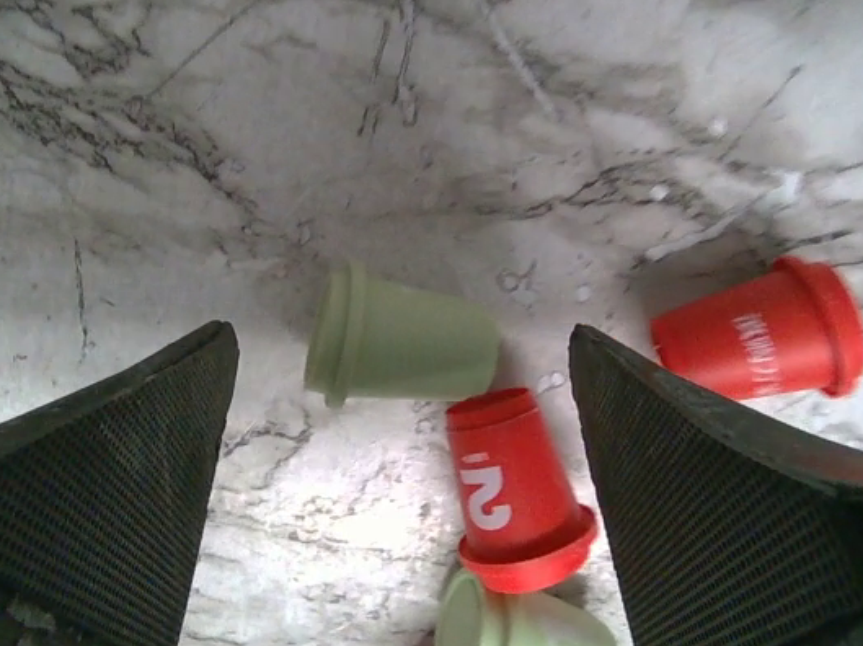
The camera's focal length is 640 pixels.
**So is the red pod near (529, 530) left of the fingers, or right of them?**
Going by the photo, right.

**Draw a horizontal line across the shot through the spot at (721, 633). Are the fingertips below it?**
No.

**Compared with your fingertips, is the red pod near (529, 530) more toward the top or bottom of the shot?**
The red pod near (529, 530) is closer to the bottom edge than the fingertips.

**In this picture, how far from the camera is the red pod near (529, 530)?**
Maybe 5.9 in.

